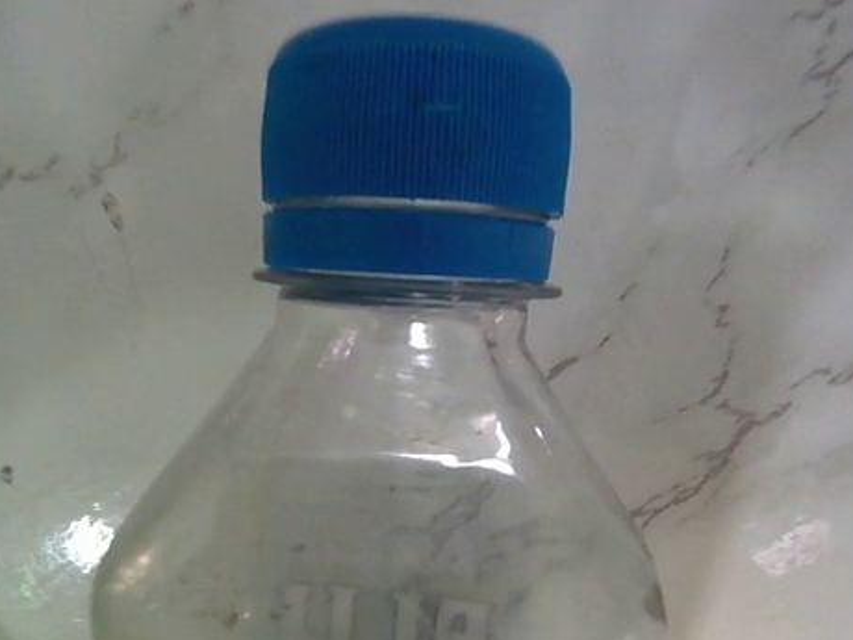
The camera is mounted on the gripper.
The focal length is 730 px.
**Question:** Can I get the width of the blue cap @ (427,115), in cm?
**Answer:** About 3.1 cm.

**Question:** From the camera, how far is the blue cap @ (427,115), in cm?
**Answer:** Maybe 6.6 cm.

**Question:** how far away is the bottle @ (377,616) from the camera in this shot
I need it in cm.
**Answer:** Somewhere near 6.3 cm.

